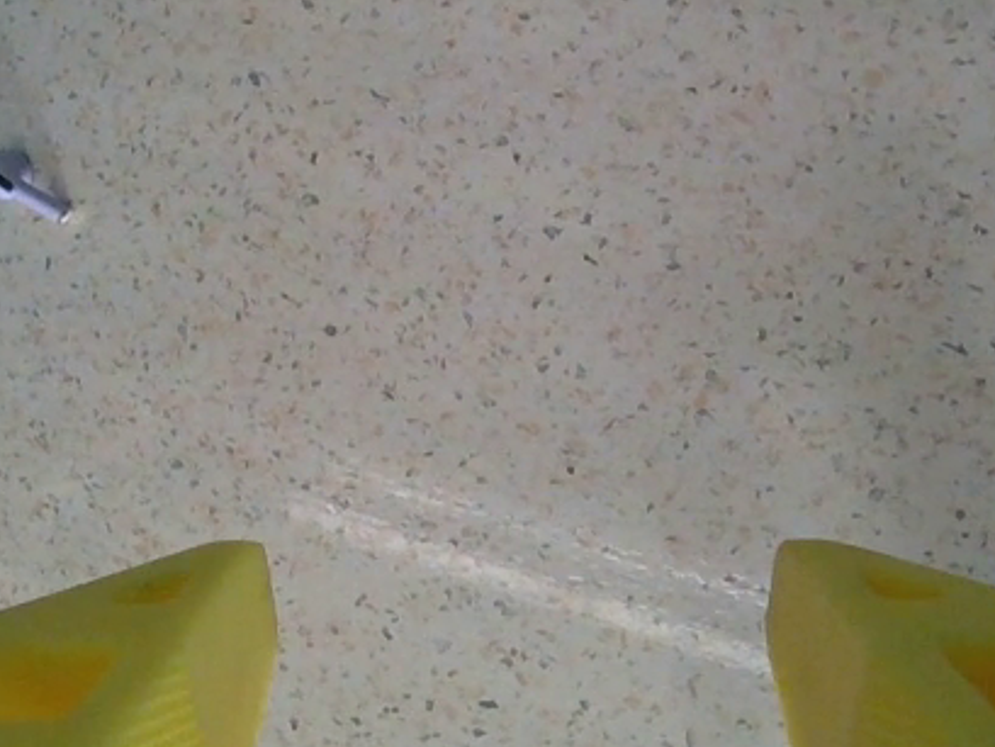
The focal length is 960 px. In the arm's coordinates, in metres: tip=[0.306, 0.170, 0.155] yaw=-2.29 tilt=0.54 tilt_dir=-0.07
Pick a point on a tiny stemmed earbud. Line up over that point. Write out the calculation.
Tiny stemmed earbud: pixel (6, 173)
Spot straight below the gripper: (721, 355)
Gap right in the image ≈ -0.214 m
Gap up in the image ≈ 0.047 m
Image right, in the arm's axes = (cos(yaw), sin(yaw)) = (cos(-2.29), sin(-2.29)) = (-0.659, -0.752)
Image up, in the arm's axes = (-sin(yaw), cos(yaw)) = (0.752, -0.659)
Move = gap right × image right + gap up × image up = -0.214 × (-0.659, -0.752) + 0.047 × (0.752, -0.659) = (0.176, 0.130) m
Goal = tip + move = (0.306, 0.170) + (0.176, 0.130) = (0.482, 0.300) m
Distance to move = √(0.176² + 0.130²) = 0.219 m
Lined up before the move (within 0.02 m)? 0.219 ≥ 0.02, so no
